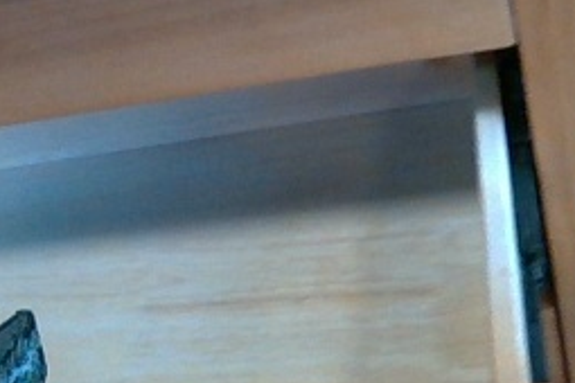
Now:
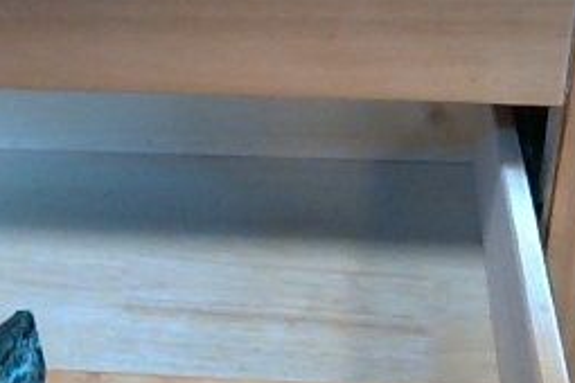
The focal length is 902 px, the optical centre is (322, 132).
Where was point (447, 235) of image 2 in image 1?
[454, 182]
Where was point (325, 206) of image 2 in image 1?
[336, 170]
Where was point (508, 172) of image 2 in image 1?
[481, 120]
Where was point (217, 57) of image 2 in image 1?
[153, 65]
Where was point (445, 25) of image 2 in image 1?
out of view
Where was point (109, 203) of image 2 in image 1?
[131, 203]
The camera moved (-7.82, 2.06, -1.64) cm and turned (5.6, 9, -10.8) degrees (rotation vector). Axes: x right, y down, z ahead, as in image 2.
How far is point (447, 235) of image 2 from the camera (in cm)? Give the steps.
In image 1: (454, 182)
Lens distortion: small
Without the rotation = (454, 182) rotated by (-5.6, -9, 10.8) degrees = (293, 281)
Shift in x = 293 - 447 = -154 px
Pixels from centre = 293 - 322 = -29 px
Depth = (focal length · move right - pixels from centre · move ahead) / shift = (902 · (-7.82) - (-29) · (-1.64)) / (-154) = (-7053.64 - 47.56) / (-154) = -7101.2 / (-154) = 46.1 cm
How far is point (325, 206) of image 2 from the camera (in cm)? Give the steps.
In image 1: (336, 170)
Lens distortion: small
Without the rotation = (336, 170) rotated by (-5.6, -9, 10.8) degrees = (178, 248)
Shift in x = 178 - 325 = -147 px
Pixels from centre = 178 - 322 = -144 px
Depth = (focal length · move right - pixels from centre · move ahead) / shift = (902 · (-7.82) - (-144) · (-1.64)) / (-147) = (-7053.64 - 236.16) / (-147) = -7289.8 / (-147) = 49.6 cm
